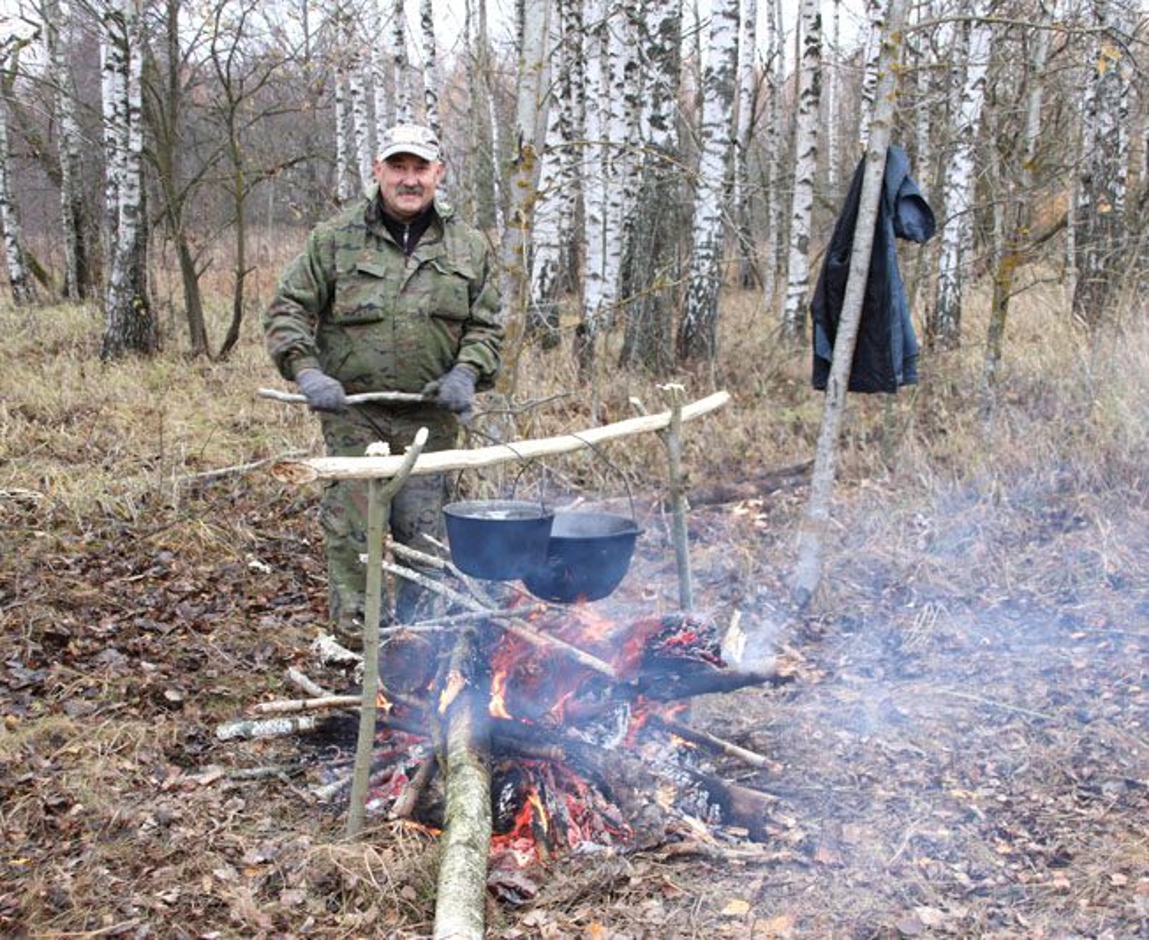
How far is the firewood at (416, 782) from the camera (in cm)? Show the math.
Opposite edges: (434, 754), (398, 819)
Physical size ~ 28.1 cm
Size in pixels = sqrt((434 - 398)**2 + (819 - 754)**2) = 74 px
Focal length ~ 990 px
Distance = focal length * physical size / size in pixels = 990 * 28.1 / 74 = 375.9 cm
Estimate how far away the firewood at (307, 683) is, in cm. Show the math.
Opposite edges: (289, 667), (329, 695)
Physical size ~ 22.9 cm
Size in pixels = sqrt((329 - 289)**2 + (695 - 667)**2) = 49 px
Distance = focal length * physical size / size in pixels = 990 * 22.9 / 49 = 462.7 cm
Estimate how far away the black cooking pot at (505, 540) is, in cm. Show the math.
Opposite edges: (444, 520), (553, 520)
Physical size ~ 38.7 cm
Size in pixels = 553 - 444 = 109 px
Distance = focal length * physical size / size in pixels = 990 * 38.7 / 109 = 351.5 cm
